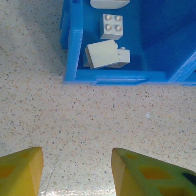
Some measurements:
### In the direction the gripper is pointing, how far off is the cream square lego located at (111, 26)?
19.5 centimeters

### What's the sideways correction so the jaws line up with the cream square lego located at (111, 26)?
5.1 centimeters right

